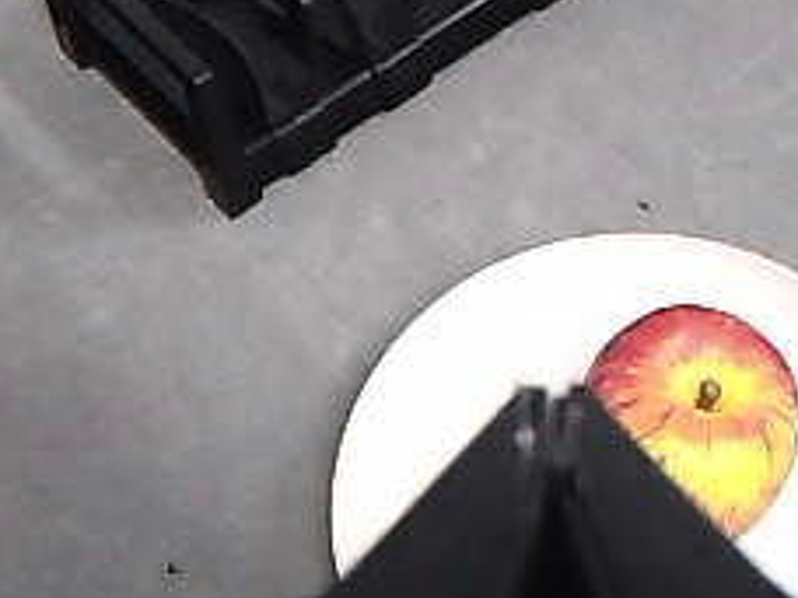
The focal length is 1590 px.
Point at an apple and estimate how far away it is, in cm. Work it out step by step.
Pixel: (691, 379)
Edges: (633, 323), (786, 476)
Size in the image = √((786 - 633)² + (476 - 323)²) = 216 px
Physical size ≈ 6.8 cm
Distance from the camera = focal length · physical size / size in the image = 1590 · 6.8 / 216 = 50.1 cm
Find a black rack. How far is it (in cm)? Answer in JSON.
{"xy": [309, 12], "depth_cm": 60.0}
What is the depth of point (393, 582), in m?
0.095
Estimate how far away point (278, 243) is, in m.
0.603
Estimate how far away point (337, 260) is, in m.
0.597
